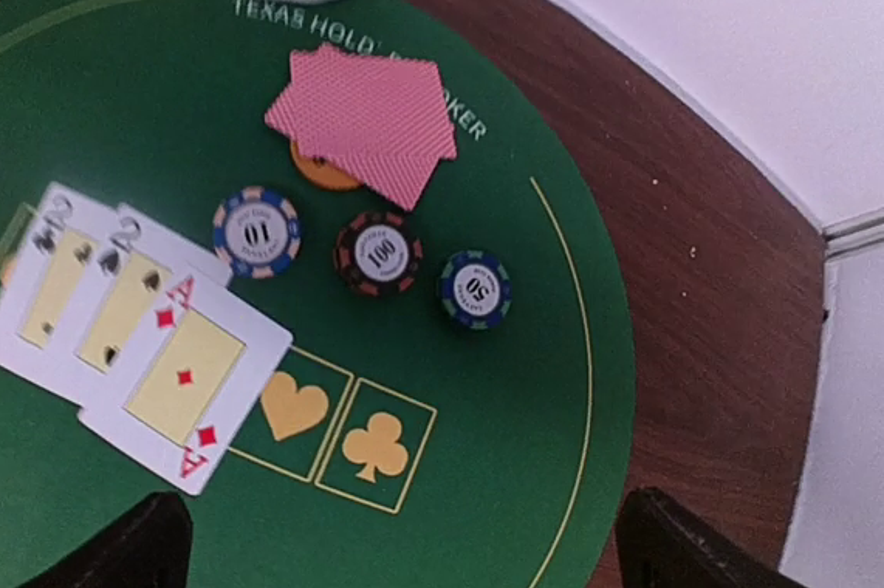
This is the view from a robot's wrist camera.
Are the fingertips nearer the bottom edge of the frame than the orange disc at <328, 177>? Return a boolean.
True

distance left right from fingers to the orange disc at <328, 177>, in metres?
Left: 0.035m

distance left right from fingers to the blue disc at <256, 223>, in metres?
Left: 0.065m

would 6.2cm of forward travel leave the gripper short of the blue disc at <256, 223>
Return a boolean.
True

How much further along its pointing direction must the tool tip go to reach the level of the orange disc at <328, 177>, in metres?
Approximately 0.186m

